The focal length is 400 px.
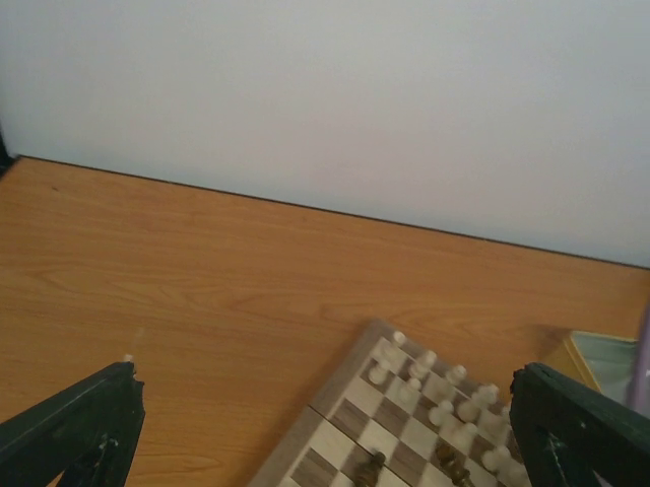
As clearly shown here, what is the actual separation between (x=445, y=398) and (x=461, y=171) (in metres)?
0.36

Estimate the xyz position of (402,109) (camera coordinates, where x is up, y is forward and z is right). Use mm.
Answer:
(187, 545, 111)

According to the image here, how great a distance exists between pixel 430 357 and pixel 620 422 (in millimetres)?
350

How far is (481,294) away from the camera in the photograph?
580mm

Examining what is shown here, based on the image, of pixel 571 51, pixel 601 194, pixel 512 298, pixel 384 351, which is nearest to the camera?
pixel 384 351

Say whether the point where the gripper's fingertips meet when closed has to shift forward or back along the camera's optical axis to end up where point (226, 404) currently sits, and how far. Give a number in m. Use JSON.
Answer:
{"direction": "forward", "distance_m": 0.276}

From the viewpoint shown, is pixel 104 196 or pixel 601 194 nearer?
pixel 104 196

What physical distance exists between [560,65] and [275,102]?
375 mm

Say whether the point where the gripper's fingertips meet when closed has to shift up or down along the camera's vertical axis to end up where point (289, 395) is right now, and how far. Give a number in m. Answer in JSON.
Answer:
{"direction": "down", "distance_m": 0.115}

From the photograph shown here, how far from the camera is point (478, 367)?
480 millimetres

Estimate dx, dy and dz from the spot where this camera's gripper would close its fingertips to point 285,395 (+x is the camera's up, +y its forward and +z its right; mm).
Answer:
(-114, 297, -37)

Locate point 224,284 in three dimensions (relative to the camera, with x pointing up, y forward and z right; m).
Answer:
(-0.047, 0.474, -0.115)

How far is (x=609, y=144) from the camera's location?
597 mm

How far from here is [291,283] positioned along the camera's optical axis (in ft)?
1.65

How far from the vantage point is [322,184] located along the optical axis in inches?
24.58

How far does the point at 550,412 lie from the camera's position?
78mm

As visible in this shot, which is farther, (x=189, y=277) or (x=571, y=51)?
(x=571, y=51)

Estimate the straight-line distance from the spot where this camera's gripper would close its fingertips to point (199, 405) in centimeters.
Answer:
31.3

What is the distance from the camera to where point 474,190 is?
64.6cm

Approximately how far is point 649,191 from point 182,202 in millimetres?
758

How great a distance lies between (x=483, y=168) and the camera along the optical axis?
618mm

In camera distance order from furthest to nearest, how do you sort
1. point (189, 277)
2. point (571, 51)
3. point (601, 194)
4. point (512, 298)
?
point (601, 194) > point (512, 298) > point (571, 51) > point (189, 277)

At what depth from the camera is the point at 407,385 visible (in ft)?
1.33

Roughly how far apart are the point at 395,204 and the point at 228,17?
0.36m

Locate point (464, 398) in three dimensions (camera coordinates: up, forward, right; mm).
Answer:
(-161, 414, 150)

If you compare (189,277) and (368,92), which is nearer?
(189,277)

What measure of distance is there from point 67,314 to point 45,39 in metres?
0.33
